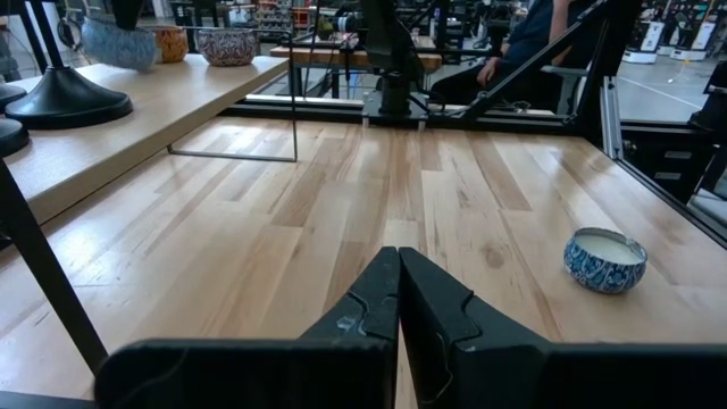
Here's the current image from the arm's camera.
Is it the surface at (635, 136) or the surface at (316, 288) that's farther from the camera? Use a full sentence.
Comparing the surface at (316, 288) and the surface at (635, 136), the more distant object is the surface at (635, 136).
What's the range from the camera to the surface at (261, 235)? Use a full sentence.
From the lens, the surface at (261, 235) is about 39.0 centimeters away.
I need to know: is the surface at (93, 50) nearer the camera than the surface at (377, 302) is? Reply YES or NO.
NO.
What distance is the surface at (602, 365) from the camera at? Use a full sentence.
By my estimate, the surface at (602, 365) is 3.5 centimeters from the camera.
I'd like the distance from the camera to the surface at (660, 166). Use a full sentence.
The surface at (660, 166) is at a depth of 70.0 centimeters.
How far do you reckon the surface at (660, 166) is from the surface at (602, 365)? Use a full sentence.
The estimated distance from the surface at (602, 365) to the surface at (660, 166) is 86.4 centimeters.
